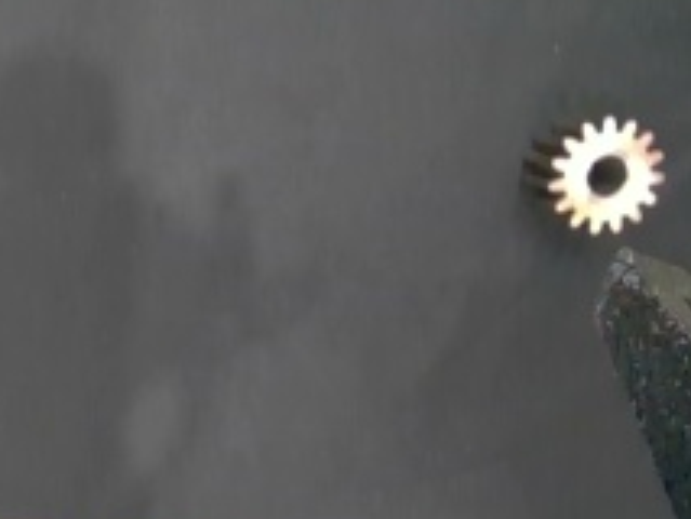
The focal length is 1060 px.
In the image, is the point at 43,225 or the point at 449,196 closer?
the point at 43,225

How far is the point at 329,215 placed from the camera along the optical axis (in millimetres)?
415

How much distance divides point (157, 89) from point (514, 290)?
162mm

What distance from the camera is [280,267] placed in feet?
1.361

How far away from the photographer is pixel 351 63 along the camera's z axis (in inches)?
15.98

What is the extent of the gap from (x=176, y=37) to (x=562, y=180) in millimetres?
149

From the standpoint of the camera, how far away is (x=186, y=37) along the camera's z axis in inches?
15.28

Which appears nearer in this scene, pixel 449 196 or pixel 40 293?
pixel 40 293

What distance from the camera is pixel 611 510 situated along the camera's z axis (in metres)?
0.471

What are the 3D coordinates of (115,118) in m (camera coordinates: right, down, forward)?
(-0.086, -0.053, 0.387)

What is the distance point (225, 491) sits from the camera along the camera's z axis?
1.404 feet

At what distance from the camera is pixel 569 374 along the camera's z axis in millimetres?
453

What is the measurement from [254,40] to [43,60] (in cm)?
7.8

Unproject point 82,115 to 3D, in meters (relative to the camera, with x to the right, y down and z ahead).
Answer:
(-0.097, -0.054, 0.384)

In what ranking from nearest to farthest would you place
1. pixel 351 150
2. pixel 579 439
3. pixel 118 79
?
pixel 118 79
pixel 351 150
pixel 579 439

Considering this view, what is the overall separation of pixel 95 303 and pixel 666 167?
0.227 meters

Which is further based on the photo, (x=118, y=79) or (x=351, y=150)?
(x=351, y=150)

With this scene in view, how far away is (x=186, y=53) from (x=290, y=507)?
0.188 m

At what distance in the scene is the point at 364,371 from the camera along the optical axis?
0.432 meters

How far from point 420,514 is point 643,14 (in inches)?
8.37

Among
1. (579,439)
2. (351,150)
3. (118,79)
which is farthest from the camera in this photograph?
(579,439)

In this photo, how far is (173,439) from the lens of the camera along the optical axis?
1.371 ft

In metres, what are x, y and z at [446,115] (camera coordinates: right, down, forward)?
(0.035, -0.054, 0.419)
